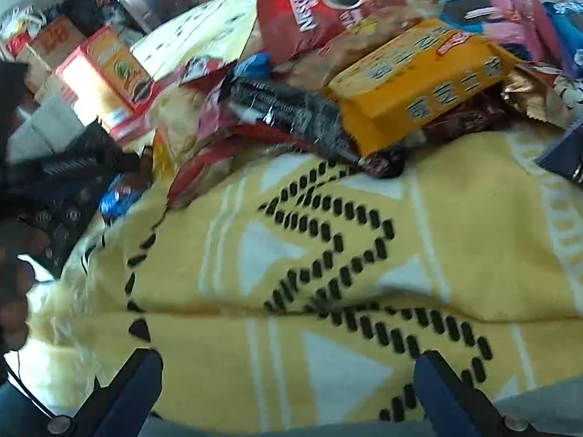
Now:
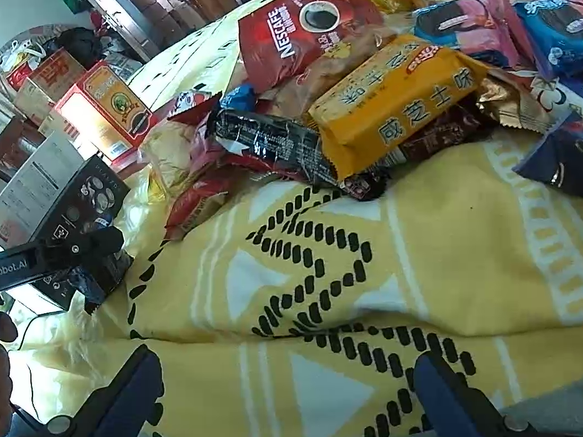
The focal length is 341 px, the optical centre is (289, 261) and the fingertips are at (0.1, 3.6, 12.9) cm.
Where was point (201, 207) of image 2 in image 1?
[204, 176]
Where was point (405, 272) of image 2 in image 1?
[427, 252]
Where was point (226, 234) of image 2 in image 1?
[236, 204]
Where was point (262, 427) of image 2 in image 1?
[271, 408]
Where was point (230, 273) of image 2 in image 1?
[242, 244]
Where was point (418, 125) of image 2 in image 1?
[444, 107]
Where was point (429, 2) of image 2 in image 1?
out of view
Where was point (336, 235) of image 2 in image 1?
[356, 211]
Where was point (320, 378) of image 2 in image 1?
[335, 358]
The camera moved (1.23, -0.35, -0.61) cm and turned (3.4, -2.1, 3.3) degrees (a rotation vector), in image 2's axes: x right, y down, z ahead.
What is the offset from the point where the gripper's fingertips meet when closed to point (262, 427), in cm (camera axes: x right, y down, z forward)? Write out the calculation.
Same point in image 1: (271, 408)
Lens distortion: too large to triangulate
Depth: about 13.2 cm
Right of the camera: about -1.2 cm
Down from the camera: about 7.1 cm
From the fingertips = (right, down, depth) - fingertips = (-1.2, 7.1, 13.2) - (0.1, 3.6, 12.9) = (-1.3, 3.5, 0.3) cm
Would the fingertips close on that exact spot? no
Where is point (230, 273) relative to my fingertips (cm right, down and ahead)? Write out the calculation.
Same point in image 1: (242, 244)
Lens distortion: small
With the camera's turn undone = (242, 244) rotated by (-3.4, 2.1, -3.3) degrees = (254, 267)
Parallax in x = 254 - 230 = 24 px
Pixels from centre = 254 - 289 = -35 px
Depth = (focal length * move right - pixels from centre * move ahead) / parallax = (341 * 1.23 - (-35) * (-0.61)) / 24 = (419.43 - 21.35) / 24 = 398.08 / 24 = 16.6 cm
Right of the camera = (x - centre x) * depth / focal length = (230 - 289) * 16.6 / 341 = -2.9 cm
Down from the camera = (y - centre y) * depth / focal length = (273 - 261) * 16.6 / 341 = 0.6 cm
From the fingertips = (right, down, depth) - fingertips = (-2.9, 0.6, 16.6) - (0.1, 3.6, 12.9) = (-3.0, -3.0, 3.7) cm
Would the fingertips close on that exact spot? no
